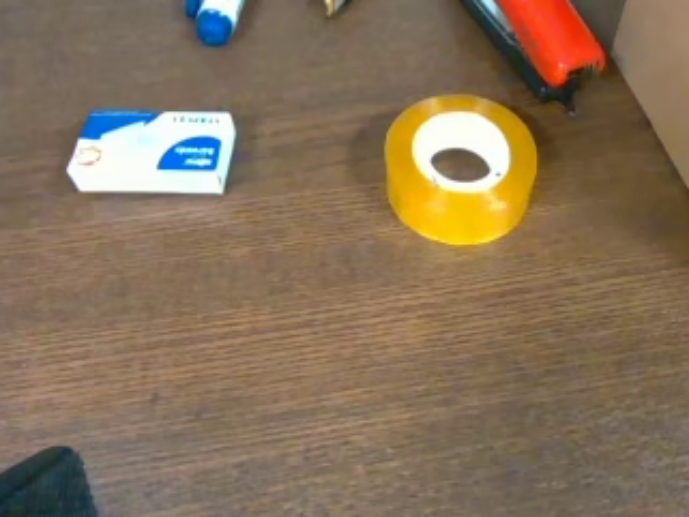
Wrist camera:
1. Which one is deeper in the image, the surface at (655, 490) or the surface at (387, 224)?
the surface at (387, 224)
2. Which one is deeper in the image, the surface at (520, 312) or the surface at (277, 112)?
the surface at (277, 112)
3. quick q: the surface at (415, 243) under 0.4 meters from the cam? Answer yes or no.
yes
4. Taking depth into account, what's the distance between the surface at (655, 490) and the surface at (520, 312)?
0.067 meters
